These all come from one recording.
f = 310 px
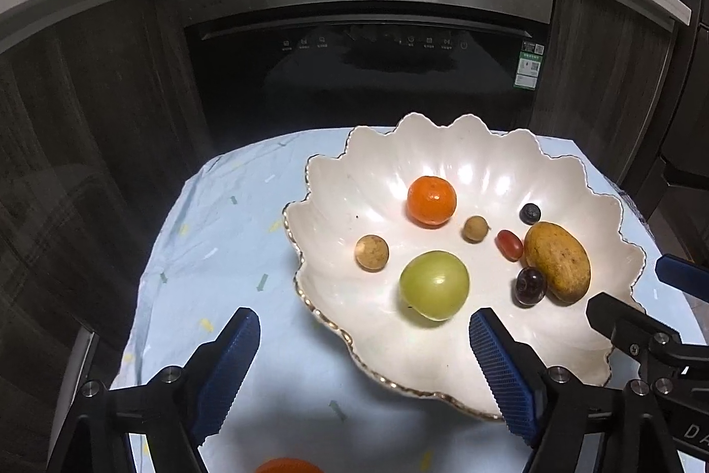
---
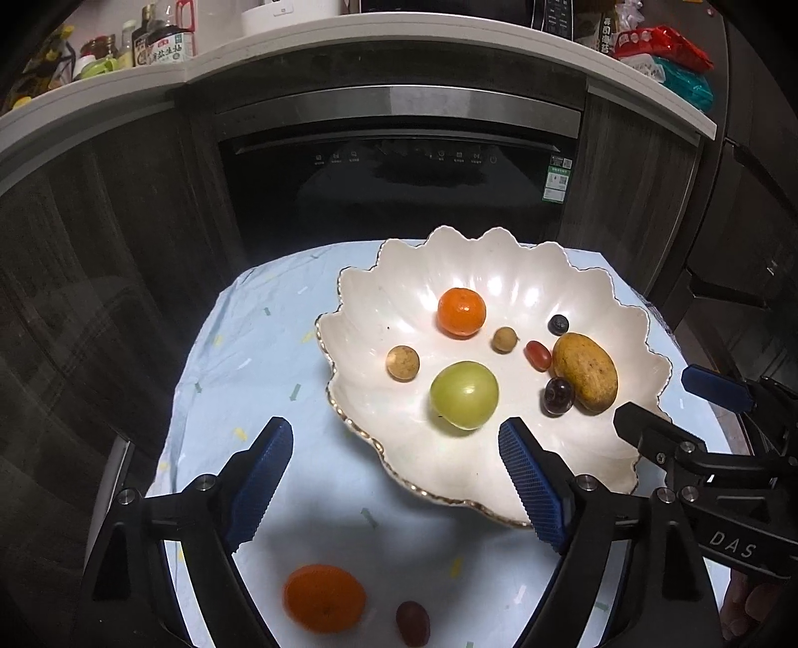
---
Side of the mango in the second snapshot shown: right.
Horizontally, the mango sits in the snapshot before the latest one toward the right.
